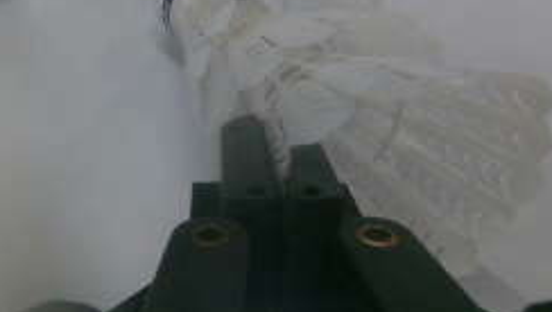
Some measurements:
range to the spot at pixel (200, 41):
150 mm
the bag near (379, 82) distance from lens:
not found
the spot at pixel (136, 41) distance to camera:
184 mm
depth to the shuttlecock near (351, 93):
115 mm
